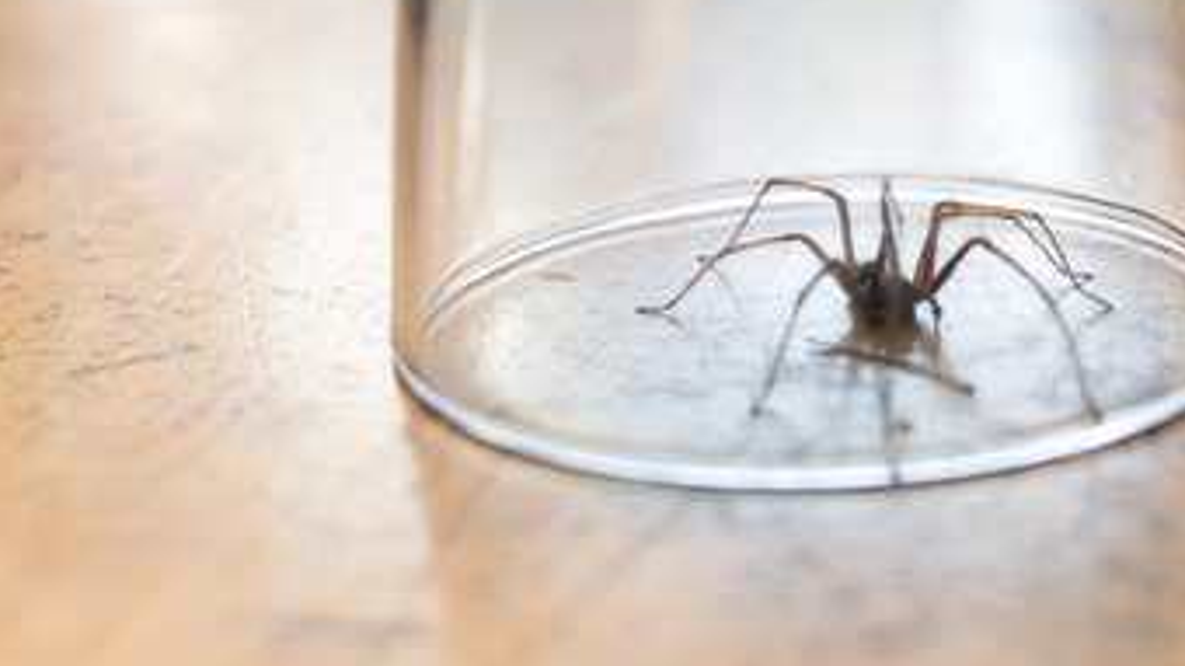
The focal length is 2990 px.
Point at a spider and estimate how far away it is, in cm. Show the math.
Position in the image: (897, 284)
Edges: (639, 308), (1110, 301)
Size in pixels = √((1110 − 639)² + (308 − 301)²) = 471 px
True size ≈ 4.3 cm
Depth = focal length × true size ÷ size in pixels = 2990 × 4.3 ÷ 471 = 27.3 cm
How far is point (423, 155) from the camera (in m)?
0.290
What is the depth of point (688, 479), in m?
0.250
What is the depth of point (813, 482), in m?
0.247
